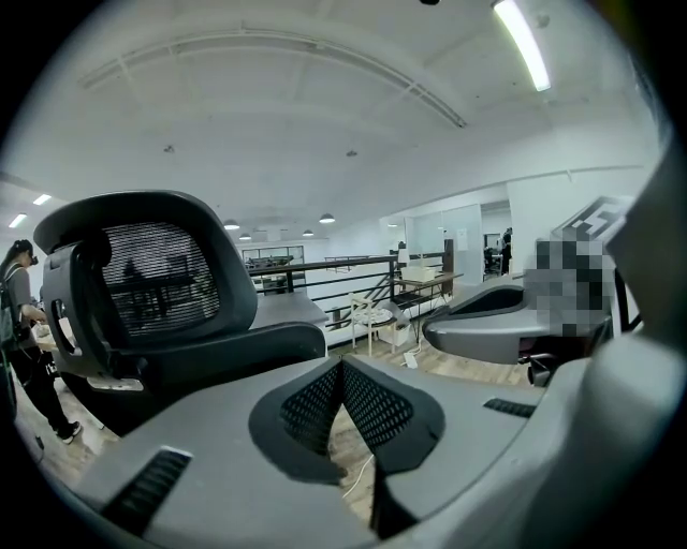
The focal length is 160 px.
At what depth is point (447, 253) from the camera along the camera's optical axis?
2.867m

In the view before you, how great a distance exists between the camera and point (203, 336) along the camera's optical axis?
0.147m

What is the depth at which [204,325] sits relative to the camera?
153 millimetres

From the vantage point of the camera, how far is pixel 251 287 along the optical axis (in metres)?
0.198

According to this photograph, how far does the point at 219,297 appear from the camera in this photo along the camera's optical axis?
0.554ft

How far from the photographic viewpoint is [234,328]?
6.80 inches

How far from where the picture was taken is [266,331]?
17.4 centimetres

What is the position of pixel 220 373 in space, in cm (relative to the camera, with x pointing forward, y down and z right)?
(13.9, 11.4, -13.6)

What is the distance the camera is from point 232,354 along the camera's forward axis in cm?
14.9

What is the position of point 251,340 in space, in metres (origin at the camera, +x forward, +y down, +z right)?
(0.163, 0.078, -0.103)

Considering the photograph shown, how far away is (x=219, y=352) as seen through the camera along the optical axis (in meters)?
0.141
